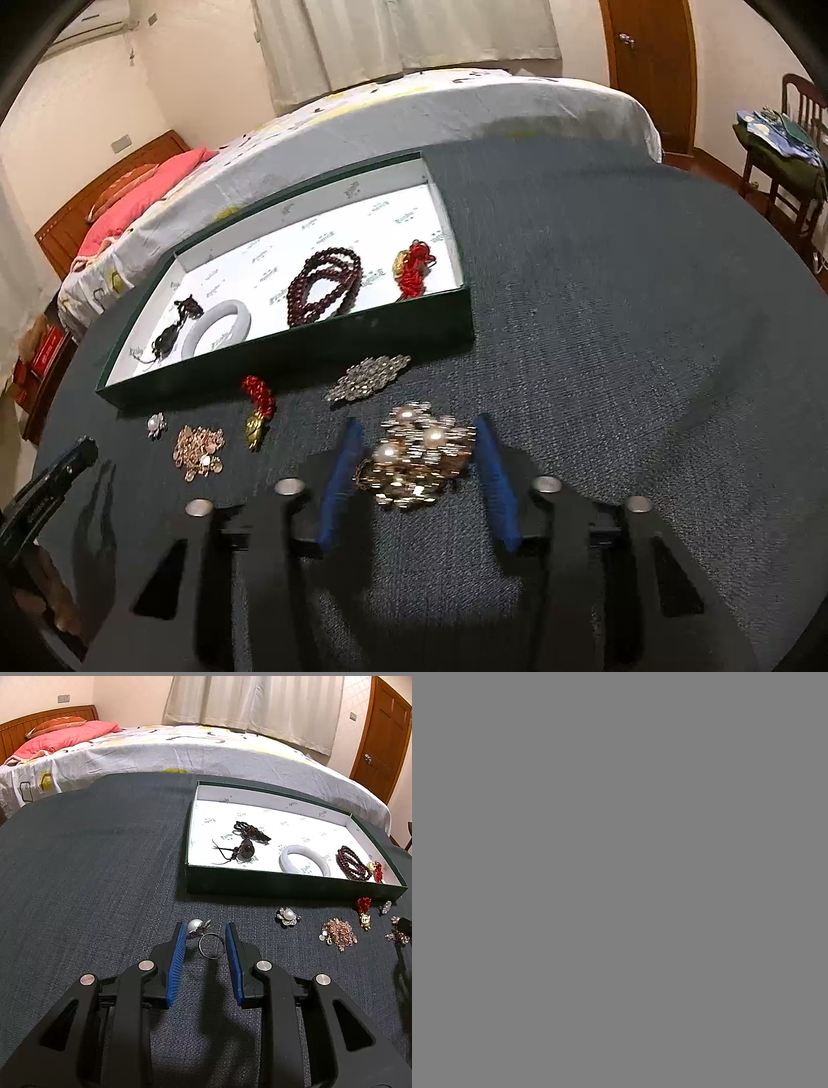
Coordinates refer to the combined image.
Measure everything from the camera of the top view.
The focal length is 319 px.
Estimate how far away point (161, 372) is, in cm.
15.5
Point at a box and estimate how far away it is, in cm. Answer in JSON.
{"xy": [290, 362], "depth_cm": 15.8}
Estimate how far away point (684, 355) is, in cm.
11.9
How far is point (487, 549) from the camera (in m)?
0.10
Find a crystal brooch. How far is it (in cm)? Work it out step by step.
Position in the image: (369, 384)
Edge pixels: (326, 400), (405, 355)
Size in pixels = √((405 − 326)² + (400 − 355)²) = 91 px
Actual size ≈ 4.4 cm
Distance from the camera = focal length × actual size / size in pixels = 319 × 4.4 / 91 = 15.4 cm
